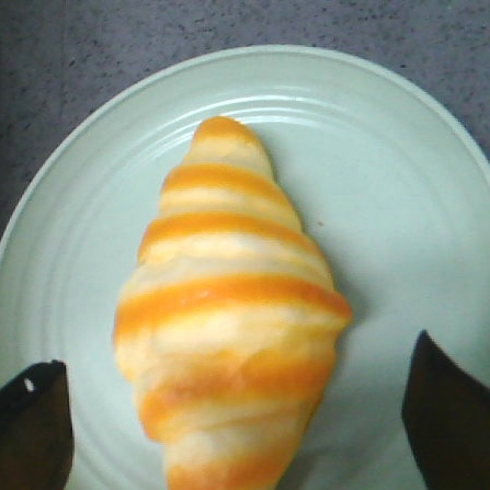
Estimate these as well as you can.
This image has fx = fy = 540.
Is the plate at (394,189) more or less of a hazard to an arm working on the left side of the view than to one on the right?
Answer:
less
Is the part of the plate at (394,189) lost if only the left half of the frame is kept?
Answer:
yes
